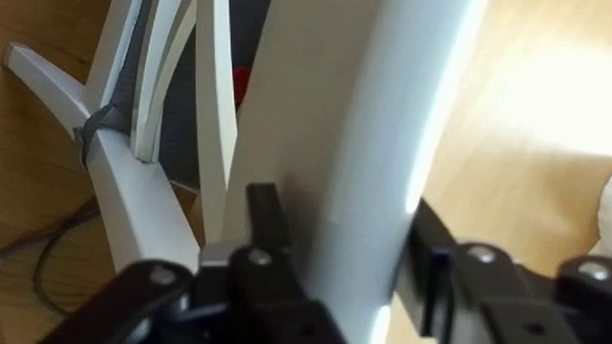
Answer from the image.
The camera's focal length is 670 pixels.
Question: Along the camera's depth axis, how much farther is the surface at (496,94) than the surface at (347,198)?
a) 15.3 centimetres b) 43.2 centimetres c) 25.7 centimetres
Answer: c) 25.7 centimetres

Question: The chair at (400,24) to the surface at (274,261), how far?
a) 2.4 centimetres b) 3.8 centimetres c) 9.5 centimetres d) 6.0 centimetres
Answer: d) 6.0 centimetres

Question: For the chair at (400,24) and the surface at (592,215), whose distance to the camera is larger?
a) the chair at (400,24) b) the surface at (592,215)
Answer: b) the surface at (592,215)

